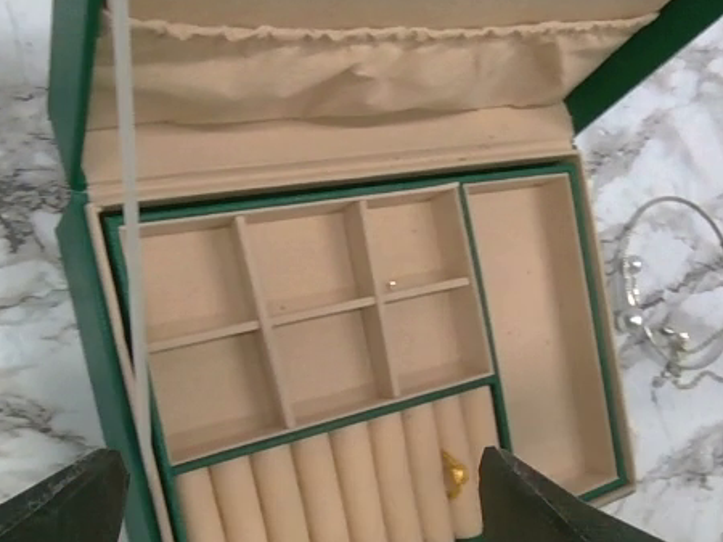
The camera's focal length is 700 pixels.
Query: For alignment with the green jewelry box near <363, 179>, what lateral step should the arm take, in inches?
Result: 0.8 inches to the right
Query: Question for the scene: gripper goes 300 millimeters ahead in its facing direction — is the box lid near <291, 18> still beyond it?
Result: no
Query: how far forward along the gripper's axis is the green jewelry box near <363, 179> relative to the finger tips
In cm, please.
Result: 15.1 centimeters
